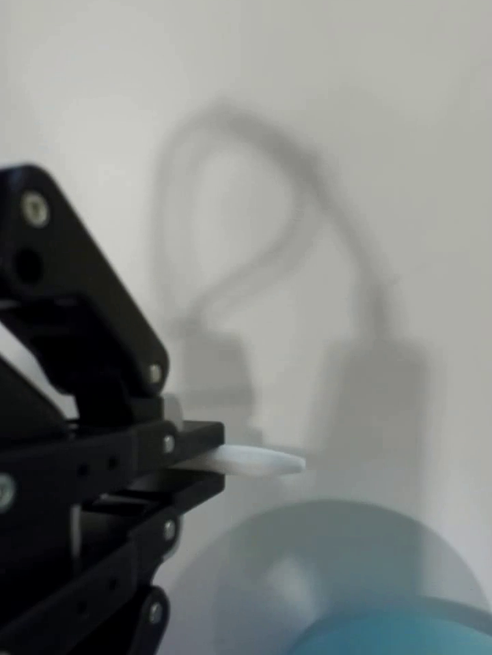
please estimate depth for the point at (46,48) Estimated at 23.2 centimetres.
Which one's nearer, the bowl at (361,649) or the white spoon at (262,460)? That's the white spoon.
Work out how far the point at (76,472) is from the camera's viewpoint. Its depth is about 8.6 centimetres.
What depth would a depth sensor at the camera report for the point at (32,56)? About 23.2 centimetres.
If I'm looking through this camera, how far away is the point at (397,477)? About 24.0 centimetres.
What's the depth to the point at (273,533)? About 23.8 centimetres from the camera.
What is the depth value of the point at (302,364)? 23.7 centimetres.
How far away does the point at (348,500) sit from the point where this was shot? I'd estimate 23.9 centimetres.
